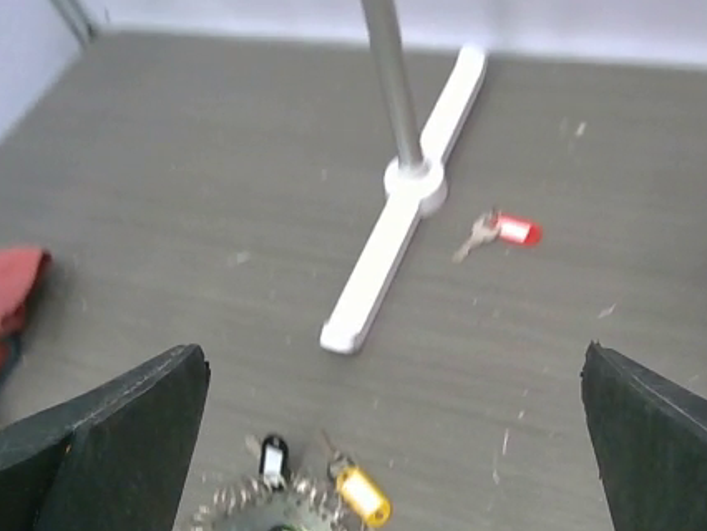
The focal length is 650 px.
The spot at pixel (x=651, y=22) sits 0.649 m from the camera.
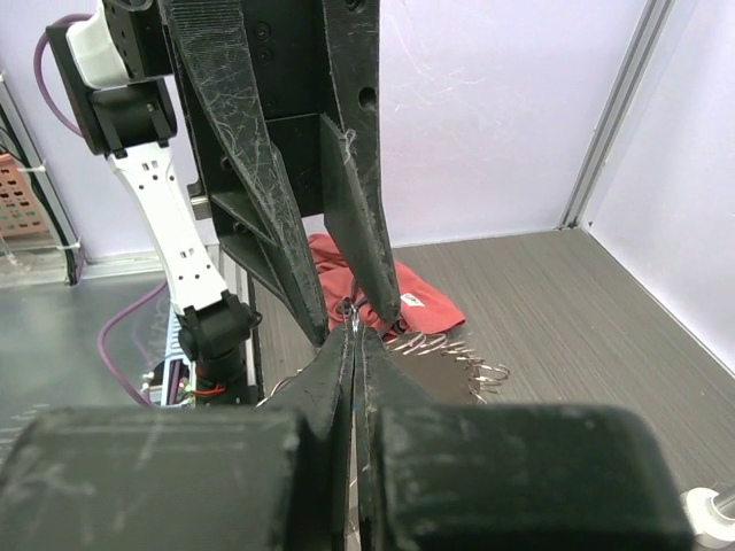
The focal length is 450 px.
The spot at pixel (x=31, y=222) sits 0.795 m from the camera.
